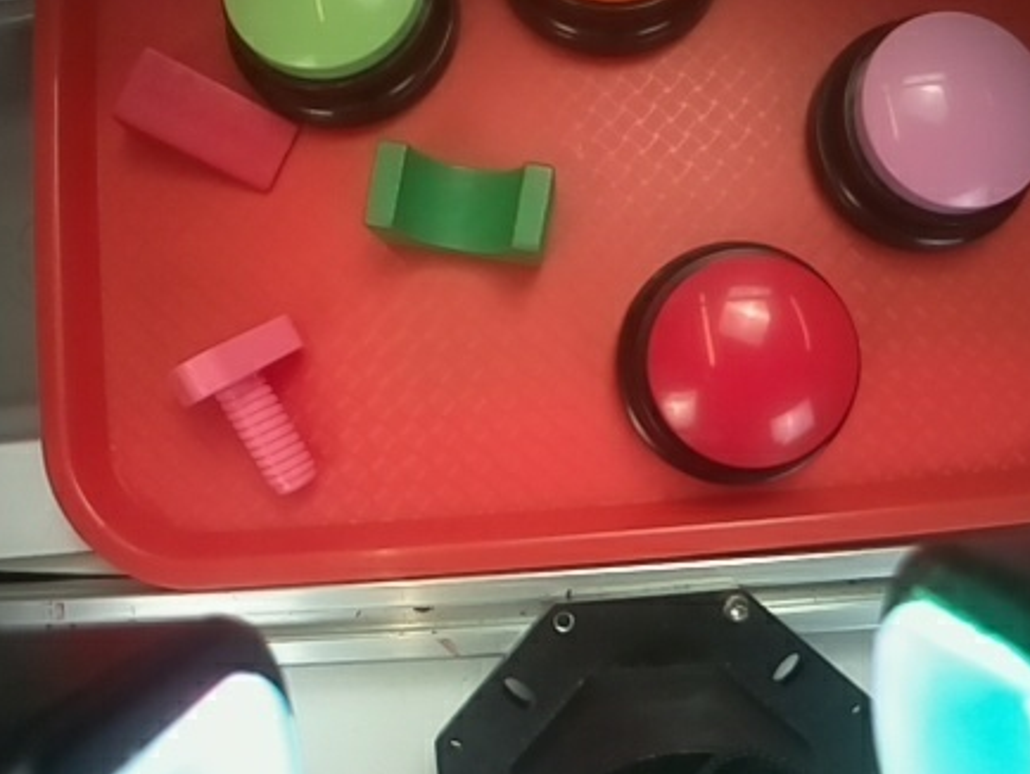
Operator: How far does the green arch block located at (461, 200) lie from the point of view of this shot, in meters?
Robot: About 0.264m.
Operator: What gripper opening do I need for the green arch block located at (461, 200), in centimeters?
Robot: About 3.0cm, judging by the image.
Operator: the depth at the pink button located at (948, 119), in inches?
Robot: 10.3in or so.
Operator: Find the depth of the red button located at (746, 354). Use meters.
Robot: Around 0.258m.
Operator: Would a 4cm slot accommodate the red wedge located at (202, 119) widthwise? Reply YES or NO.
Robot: YES
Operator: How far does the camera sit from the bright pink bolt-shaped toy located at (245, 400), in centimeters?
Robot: 26.4cm, roughly.
